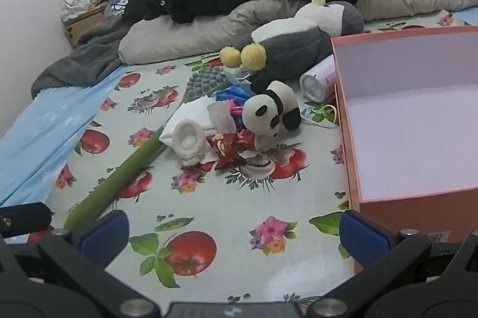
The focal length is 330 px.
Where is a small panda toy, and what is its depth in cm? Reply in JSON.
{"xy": [264, 111], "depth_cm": 46.3}
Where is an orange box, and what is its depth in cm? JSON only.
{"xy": [459, 137], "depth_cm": 40.9}
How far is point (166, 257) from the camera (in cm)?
40.0
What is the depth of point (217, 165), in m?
0.508
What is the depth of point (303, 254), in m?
0.355
